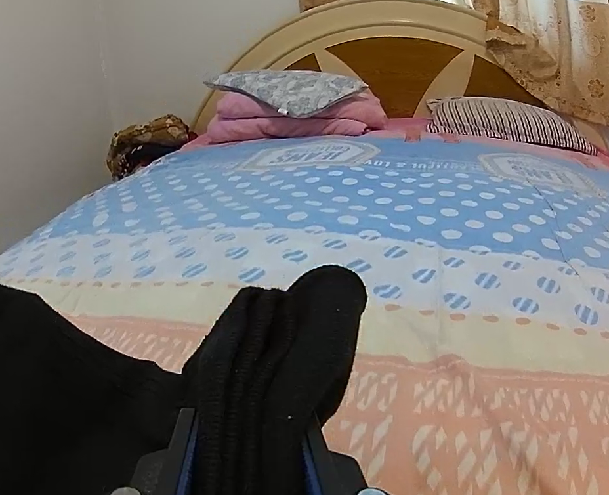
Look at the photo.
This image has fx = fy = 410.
The distance from the camera to the headboard at pixel column 397, row 40 is 1.477 meters.
The estimated depth of the spot at column 579, row 207 from the camera is 0.614 meters.
Comparing the spot at column 344, row 218 with the spot at column 23, row 176, the nearer to the camera is the spot at column 344, row 218.
The range from the camera to the spot at column 67, row 279 is 0.465 meters.
Seen from the camera, the spot at column 537, row 431 lies at a depth of 0.211 meters.
